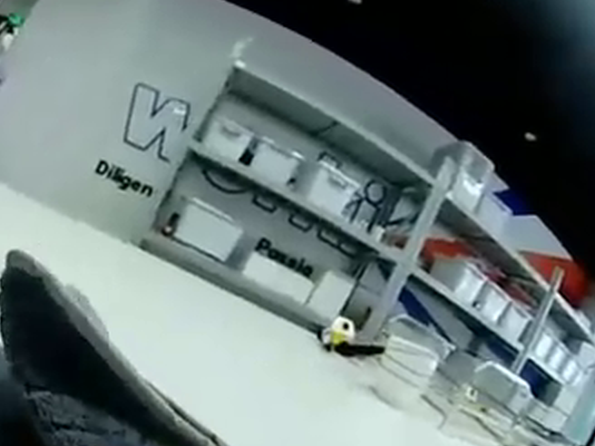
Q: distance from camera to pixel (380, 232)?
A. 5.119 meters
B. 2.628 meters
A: B. 2.628 meters
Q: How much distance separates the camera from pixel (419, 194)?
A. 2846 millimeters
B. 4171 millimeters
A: A. 2846 millimeters
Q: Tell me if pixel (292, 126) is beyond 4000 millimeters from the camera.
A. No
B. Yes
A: A. No
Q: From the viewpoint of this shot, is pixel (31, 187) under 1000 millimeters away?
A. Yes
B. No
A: B. No
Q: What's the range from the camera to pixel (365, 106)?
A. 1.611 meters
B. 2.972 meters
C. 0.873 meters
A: B. 2.972 meters
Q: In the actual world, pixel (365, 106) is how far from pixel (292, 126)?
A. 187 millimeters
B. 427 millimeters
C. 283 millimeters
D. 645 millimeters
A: D. 645 millimeters
